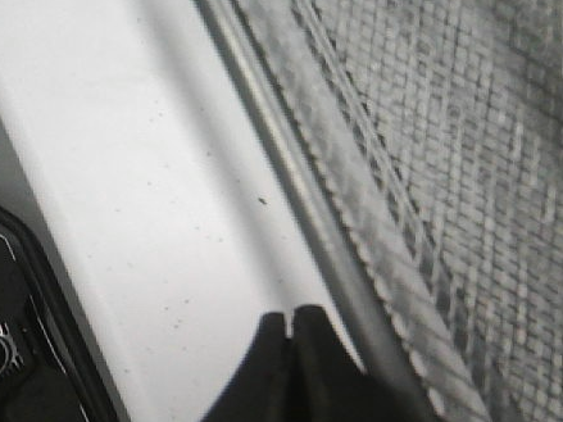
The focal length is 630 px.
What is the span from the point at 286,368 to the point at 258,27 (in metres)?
0.13

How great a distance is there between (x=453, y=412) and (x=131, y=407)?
95 mm

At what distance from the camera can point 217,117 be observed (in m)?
0.20

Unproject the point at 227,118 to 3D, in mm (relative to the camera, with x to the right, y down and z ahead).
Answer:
(-17, -30, 203)

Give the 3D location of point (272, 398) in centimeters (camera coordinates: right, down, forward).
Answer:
(-0.1, 2.4, 8.4)

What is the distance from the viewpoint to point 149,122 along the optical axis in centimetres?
20.1

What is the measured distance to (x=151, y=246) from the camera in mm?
197

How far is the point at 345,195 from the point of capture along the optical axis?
0.17 metres

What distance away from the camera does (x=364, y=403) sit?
0.08 meters

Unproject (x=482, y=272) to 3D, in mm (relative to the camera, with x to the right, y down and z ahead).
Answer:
(57, 17, 179)

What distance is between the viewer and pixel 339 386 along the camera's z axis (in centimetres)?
8.5

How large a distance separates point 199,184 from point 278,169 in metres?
0.03

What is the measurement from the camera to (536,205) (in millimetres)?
190

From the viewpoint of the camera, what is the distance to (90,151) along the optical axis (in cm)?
19.9

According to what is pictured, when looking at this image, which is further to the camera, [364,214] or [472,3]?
[472,3]

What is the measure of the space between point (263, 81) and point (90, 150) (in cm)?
6.0

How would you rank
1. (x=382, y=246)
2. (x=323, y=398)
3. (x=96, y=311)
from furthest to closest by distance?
1. (x=96, y=311)
2. (x=382, y=246)
3. (x=323, y=398)

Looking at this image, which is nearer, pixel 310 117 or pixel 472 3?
pixel 310 117

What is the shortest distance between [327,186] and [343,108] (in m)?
0.03

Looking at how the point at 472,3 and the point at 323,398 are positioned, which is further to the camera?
the point at 472,3

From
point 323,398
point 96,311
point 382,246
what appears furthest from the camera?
point 96,311

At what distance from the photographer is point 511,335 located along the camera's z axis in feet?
0.58

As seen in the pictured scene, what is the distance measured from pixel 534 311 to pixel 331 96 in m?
0.08
